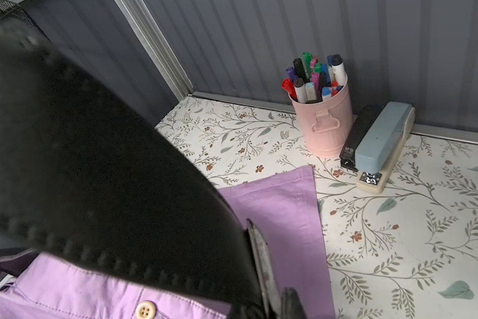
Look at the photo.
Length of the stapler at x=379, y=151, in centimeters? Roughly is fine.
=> 14 centimeters
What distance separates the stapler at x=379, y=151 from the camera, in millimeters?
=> 369 millimeters
